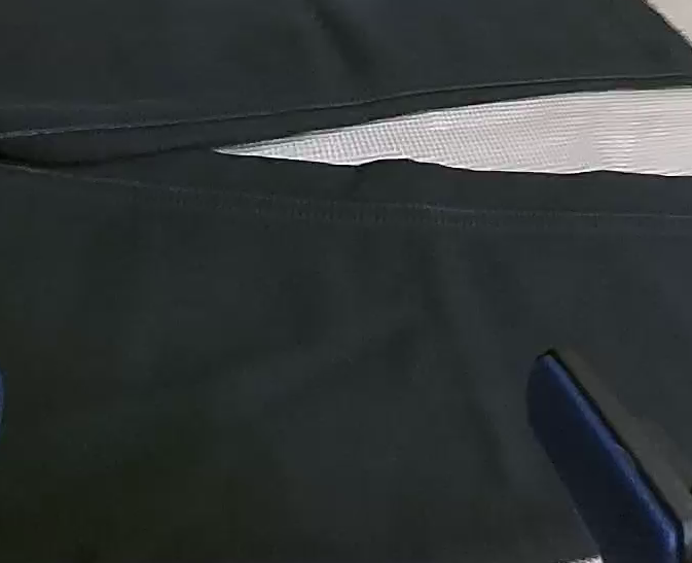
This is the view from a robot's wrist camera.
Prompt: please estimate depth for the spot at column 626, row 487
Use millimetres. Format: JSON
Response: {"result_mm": 84}

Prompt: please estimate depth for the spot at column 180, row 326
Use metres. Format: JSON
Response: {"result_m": 0.251}

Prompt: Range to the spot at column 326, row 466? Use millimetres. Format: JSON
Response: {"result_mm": 228}

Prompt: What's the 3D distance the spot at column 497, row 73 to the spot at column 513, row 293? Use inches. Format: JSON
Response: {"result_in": 6.1}

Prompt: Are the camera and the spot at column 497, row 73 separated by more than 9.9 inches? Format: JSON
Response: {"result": true}

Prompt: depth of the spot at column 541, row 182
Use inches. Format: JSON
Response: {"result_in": 12.5}

